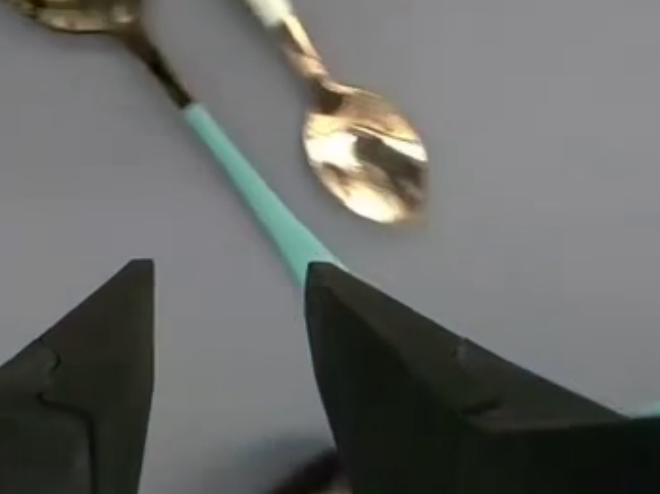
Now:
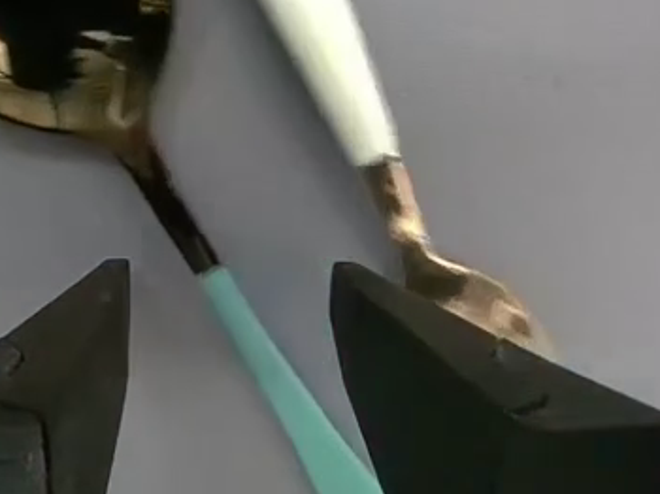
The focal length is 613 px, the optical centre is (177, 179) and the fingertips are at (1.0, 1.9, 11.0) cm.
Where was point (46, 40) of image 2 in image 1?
out of view
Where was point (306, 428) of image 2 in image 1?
[269, 210]
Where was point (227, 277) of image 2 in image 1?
[201, 110]
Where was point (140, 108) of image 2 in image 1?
[134, 8]
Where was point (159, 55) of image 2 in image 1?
out of view
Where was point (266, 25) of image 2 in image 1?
out of view
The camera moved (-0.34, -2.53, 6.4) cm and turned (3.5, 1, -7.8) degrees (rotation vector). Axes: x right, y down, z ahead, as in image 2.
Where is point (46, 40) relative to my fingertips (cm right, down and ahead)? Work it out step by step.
In image 1: out of view, so can't triangulate
Depth by eye ≈ 9.4 cm
Right of the camera = (x - centre x) * depth / focal length = (46 - 177) * 9.4 / 613 = -2.0 cm
Down from the camera = (y - centre y) * depth / focal length = (40 - 179) * 9.4 / 613 = -2.1 cm
From the fingertips = (right, down, depth) - fingertips = (-2.0, -2.1, 9.4) - (1.0, 1.9, 11.0) = (-3.0, -4.0, -1.6) cm
Between the fingers? no
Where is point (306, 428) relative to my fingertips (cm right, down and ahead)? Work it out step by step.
In image 1: (269, 210)
Lens distortion: small
Corrected for the turn = (269, 210) rotated by (-3.5, -1, 7.8) degrees = (251, 259)
Disparity in y = 259 - 428 = -169 px
Pixels from centre = 259 - 179 = 80 px
Depth = (focal length * move down - pixels from centre * move ahead) / disparity = (613 * (-2.53) - 80 * 6.4) / (-169) = (-1550.89 - 512) / (-169) = -2062.89 / (-169) = 12.2 cm
Right of the camera = (x - centre x) * depth / focal length = (306 - 177) * 12.2 / 613 = 2.6 cm
Down from the camera = (y - centre y) * depth / focal length = (428 - 179) * 12.2 / 613 = 5.0 cm
From the fingertips = (right, down, depth) - fingertips = (2.6, 5.0, 12.2) - (1.0, 1.9, 11.0) = (1.6, 3.1, 1.2) cm
Between the fingers? no
